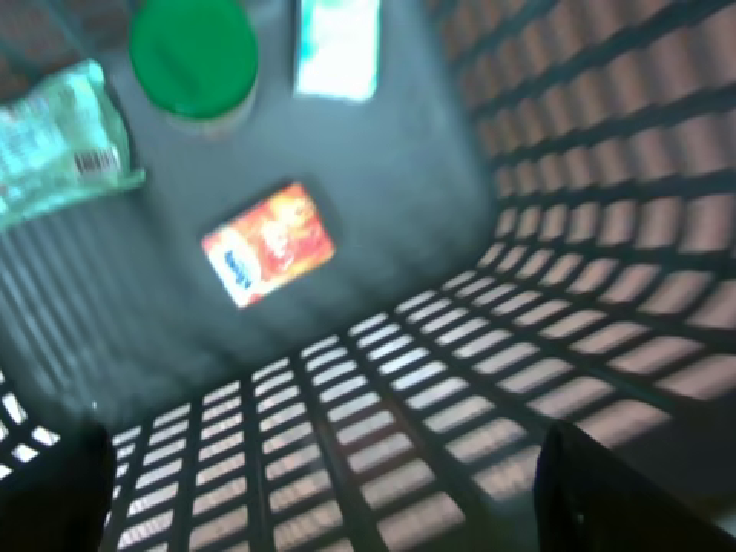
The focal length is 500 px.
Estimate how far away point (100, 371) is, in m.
0.35
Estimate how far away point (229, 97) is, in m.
0.26
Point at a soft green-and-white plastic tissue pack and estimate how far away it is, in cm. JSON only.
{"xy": [26, 155], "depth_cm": 30.3}
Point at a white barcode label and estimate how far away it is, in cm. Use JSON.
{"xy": [95, 161], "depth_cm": 31.0}
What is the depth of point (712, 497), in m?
0.13
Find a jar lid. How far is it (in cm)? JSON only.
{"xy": [193, 40], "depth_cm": 25.0}
